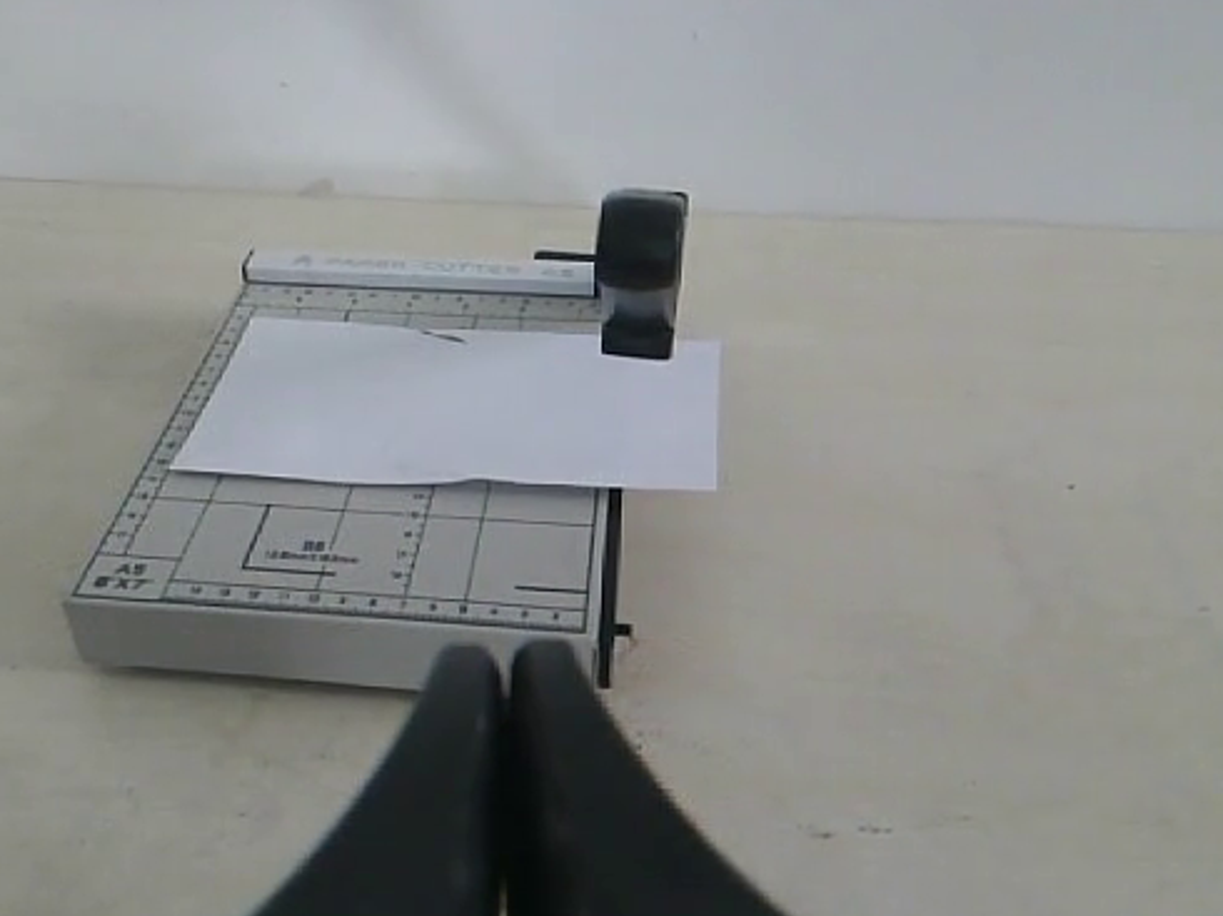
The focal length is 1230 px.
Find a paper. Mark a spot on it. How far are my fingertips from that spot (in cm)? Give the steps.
Where the fingertips would meet: pixel (505, 728), depth ≈ 12.0 cm
Paper: pixel (340, 403), depth ≈ 49.0 cm
Forward = object depth - fingertip depth = 49.0 - 12.0 = 37.0 cm
Right of the fingertips ≈ -6.7 cm
Down from the fingertips ≈ -3.1 cm
Straight-line distance = √(forward² + right² + down²) = √(37.0² + (-6.7)² + (-3.1)²) = 37.7 cm
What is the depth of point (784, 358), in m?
0.571
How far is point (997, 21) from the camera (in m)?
0.599
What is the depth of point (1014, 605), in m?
0.444
